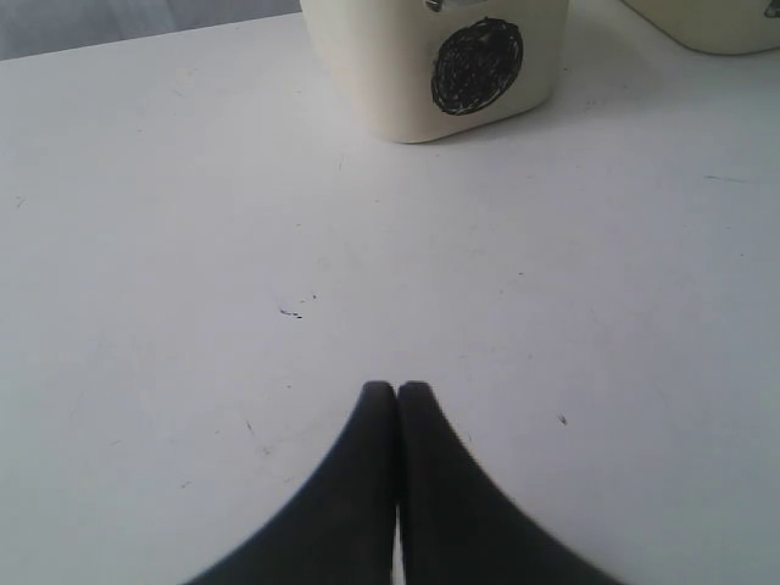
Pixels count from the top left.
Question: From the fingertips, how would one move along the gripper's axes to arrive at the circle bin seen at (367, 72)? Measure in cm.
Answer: Travel 1.5 cm to the left, 5.3 cm up and 29.9 cm forward.

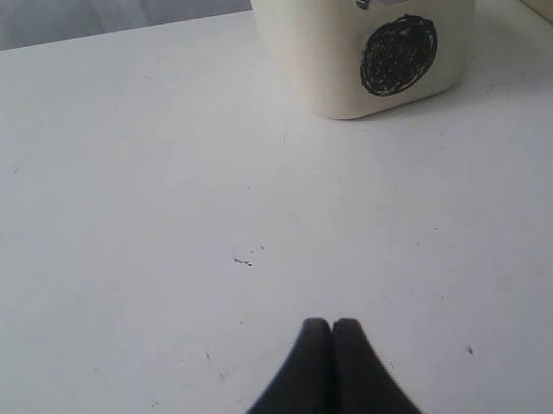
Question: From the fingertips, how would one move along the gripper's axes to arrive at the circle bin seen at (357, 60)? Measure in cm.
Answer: Travel 2.3 cm to the right, 5.3 cm up and 29.0 cm forward.

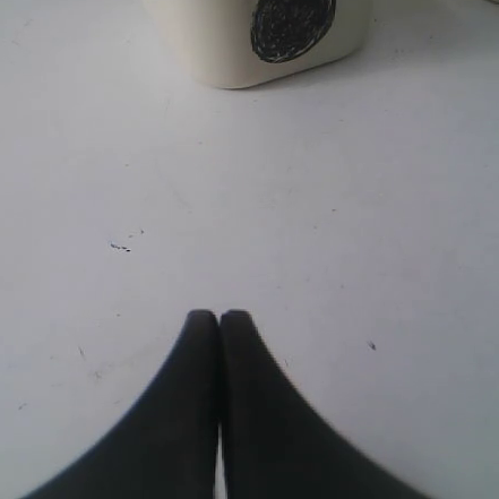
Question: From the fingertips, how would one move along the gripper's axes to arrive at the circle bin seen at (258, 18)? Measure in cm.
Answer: Travel 3.0 cm to the right, 5.6 cm up and 29.2 cm forward.

